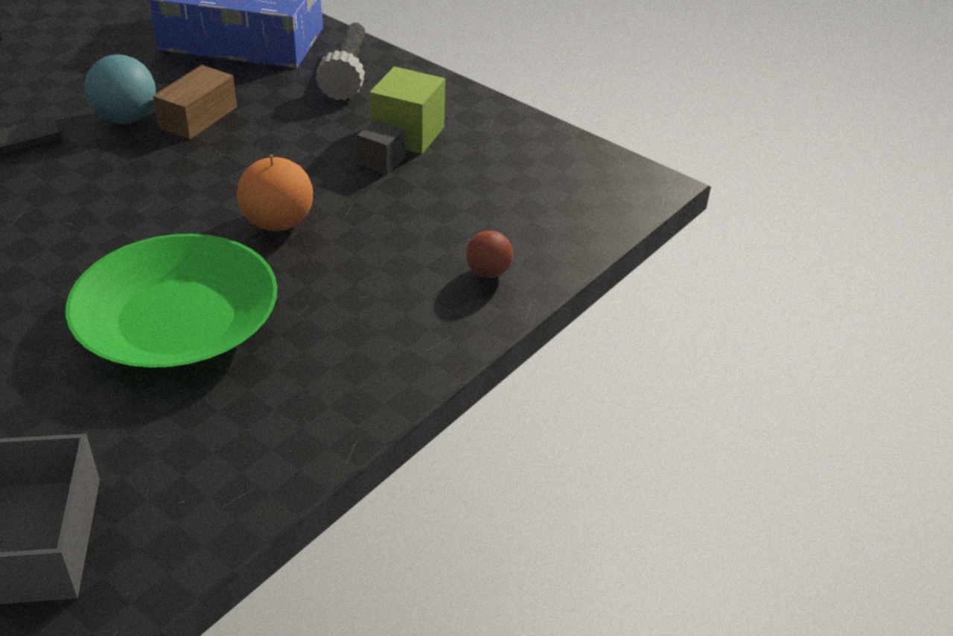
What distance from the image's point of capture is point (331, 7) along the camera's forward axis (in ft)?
9.619

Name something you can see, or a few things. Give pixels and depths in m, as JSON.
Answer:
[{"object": "bolt", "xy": [343, 66], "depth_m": 1.112}, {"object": "block", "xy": [195, 101], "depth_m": 1.058}]

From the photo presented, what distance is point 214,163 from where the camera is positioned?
3.414ft

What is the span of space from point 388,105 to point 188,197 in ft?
0.684

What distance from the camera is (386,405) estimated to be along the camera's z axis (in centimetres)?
80.9

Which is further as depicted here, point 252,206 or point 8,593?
point 252,206

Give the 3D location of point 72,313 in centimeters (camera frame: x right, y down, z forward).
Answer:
(-31.1, -0.3, 83.7)

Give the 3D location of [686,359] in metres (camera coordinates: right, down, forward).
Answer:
(0.376, 0.074, 1.940)

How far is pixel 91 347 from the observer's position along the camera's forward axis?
808mm

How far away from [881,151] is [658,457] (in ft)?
3.741

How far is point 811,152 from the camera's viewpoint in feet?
8.120

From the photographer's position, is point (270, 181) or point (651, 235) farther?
point (651, 235)

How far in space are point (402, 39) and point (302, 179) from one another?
196.4 centimetres

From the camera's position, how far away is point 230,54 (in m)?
1.189

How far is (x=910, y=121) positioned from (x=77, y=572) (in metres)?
2.397

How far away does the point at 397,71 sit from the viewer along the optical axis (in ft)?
3.532

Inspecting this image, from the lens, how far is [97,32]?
4.035 ft

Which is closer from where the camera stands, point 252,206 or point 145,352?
point 145,352
